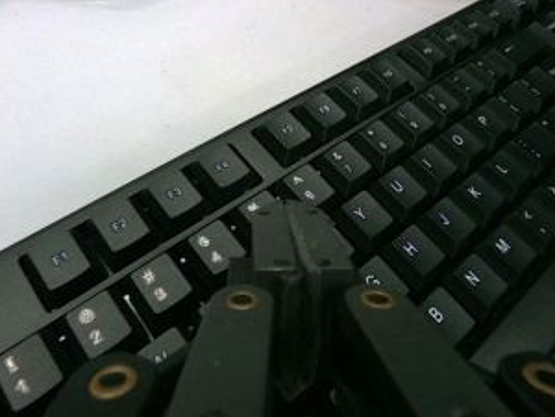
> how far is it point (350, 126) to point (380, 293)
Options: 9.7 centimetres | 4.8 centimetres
9.7 centimetres
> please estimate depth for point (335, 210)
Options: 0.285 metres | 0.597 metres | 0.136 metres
0.136 metres
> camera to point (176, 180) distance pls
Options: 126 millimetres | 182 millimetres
126 millimetres
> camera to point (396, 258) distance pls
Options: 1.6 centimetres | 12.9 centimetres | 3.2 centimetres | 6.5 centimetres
12.9 centimetres
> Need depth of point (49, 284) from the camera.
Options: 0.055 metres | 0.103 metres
0.103 metres
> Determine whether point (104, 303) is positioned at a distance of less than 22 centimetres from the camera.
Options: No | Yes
Yes
